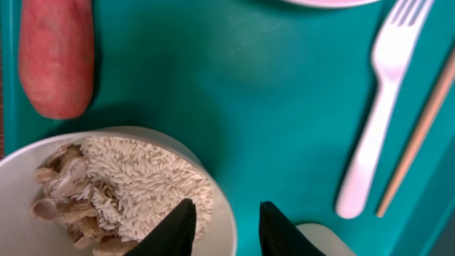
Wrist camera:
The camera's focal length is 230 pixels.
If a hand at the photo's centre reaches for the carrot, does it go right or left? left
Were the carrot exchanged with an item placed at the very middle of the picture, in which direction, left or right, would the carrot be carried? right
